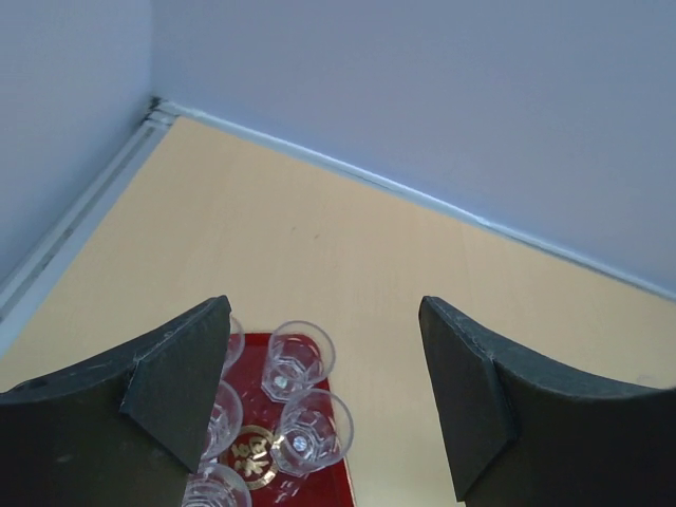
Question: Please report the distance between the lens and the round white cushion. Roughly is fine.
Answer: not in frame

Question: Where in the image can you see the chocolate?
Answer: not found

